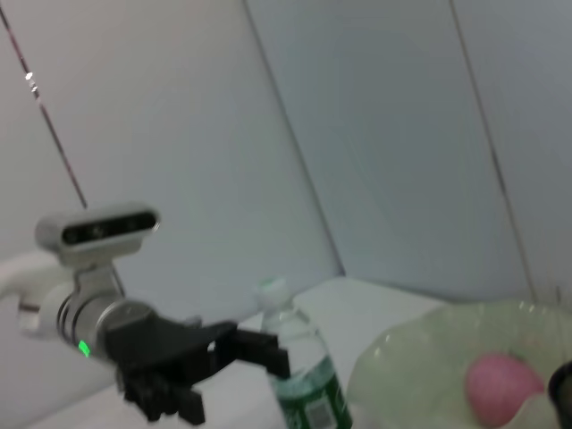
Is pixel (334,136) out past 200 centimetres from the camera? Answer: No.
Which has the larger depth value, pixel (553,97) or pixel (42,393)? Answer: Pixel (42,393).
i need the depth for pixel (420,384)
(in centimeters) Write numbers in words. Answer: Fifty-five centimetres.
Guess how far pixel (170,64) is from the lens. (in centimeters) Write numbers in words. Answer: Eighty-six centimetres.
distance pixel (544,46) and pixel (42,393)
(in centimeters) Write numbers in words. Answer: Seventy-nine centimetres.
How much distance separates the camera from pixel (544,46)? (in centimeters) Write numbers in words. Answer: Forty-nine centimetres.
